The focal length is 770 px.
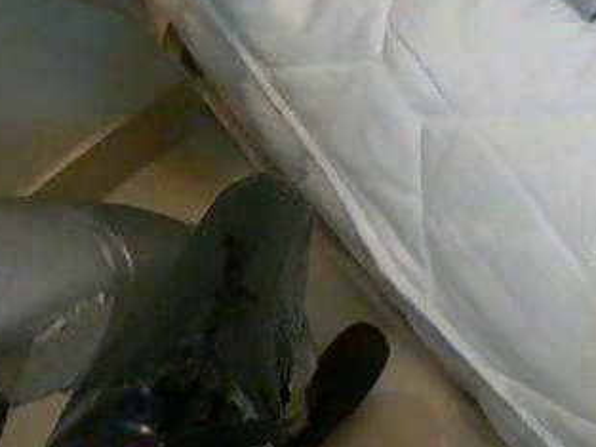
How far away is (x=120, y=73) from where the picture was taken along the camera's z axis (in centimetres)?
89.5

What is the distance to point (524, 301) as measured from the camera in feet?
0.89

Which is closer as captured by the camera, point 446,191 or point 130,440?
point 130,440

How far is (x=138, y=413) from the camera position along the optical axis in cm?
6.5

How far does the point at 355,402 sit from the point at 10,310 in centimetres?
57.8

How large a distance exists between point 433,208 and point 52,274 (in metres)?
0.20

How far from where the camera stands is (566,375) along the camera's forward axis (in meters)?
0.26

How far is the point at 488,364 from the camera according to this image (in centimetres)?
29.7

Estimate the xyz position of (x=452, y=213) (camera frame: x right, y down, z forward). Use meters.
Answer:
(0.058, -0.003, 0.287)

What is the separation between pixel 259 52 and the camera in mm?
352

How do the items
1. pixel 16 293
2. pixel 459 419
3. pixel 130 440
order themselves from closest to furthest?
pixel 130 440
pixel 16 293
pixel 459 419

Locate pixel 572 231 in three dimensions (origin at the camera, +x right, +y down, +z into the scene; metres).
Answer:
(0.092, 0.003, 0.253)

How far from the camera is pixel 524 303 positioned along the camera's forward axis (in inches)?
10.63

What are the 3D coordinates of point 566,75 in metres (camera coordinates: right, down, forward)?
(0.094, -0.052, 0.258)

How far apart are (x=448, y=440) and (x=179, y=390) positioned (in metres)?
0.85

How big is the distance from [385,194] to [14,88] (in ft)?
2.19

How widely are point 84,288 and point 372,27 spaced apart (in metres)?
0.20

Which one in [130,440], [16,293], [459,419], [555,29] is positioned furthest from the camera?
[459,419]

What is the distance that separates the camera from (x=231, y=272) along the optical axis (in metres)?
0.08

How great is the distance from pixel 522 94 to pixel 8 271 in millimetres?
249

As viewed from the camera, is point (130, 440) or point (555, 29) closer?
point (130, 440)

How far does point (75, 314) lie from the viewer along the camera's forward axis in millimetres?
398

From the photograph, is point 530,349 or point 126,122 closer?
point 530,349
